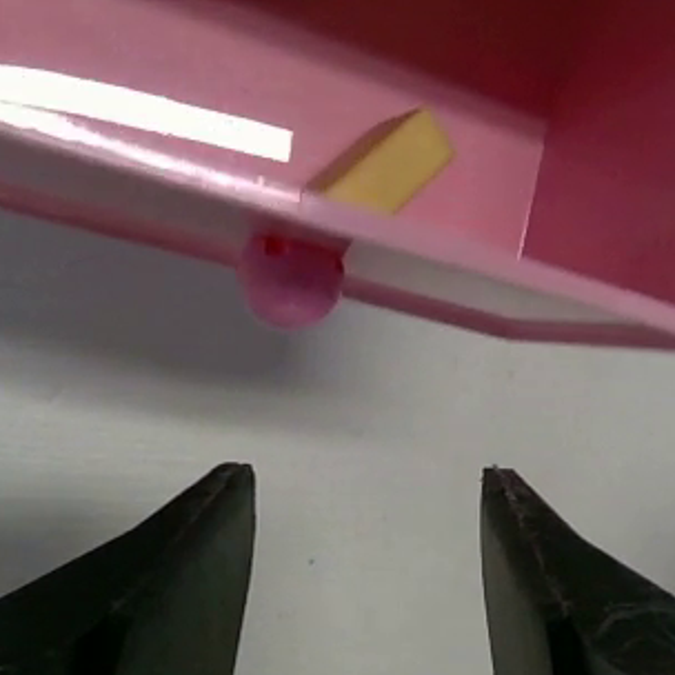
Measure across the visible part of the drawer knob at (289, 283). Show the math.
Physical size ≈ 1.7 cm
Opposite edges: (238, 272), (340, 294)
Size in pixels = √((340 − 238)² + (294 − 272)²) = 104 px
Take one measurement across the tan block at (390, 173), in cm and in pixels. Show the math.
Physical size ≈ 1.5 cm
Opposite edges: (365, 141), (411, 198)
Size in pixels = √((411 − 365)² + (198 − 141)²) = 73 px
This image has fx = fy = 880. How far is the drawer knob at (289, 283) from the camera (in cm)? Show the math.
Depth = focal length × physical size / size in pixels = 880 × 1.7 / 104 = 14.4 cm
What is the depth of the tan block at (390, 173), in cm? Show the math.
Depth = focal length × physical size / size in pixels = 880 × 1.5 / 73 = 18.1 cm
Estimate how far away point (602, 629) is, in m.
0.078
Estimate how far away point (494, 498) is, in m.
0.131
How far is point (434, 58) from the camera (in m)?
0.202
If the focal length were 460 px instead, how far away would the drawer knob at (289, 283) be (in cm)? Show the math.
Depth = focal length × physical size / size in pixels = 460 × 1.7 / 104 = 7.5 cm
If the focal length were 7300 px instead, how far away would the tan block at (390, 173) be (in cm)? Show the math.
Depth = focal length × physical size / size in pixels = 7300 × 1.5 / 73 = 150.0 cm
